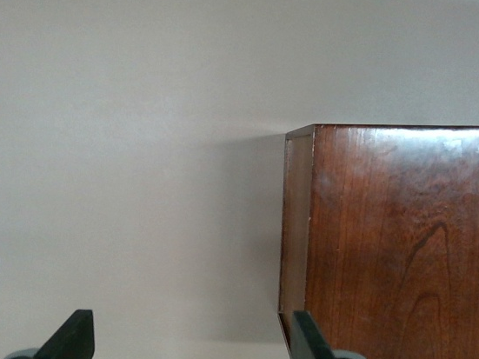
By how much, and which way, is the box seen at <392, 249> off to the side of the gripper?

Right: 22.8 cm.

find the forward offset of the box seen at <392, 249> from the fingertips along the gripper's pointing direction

24.3 cm.

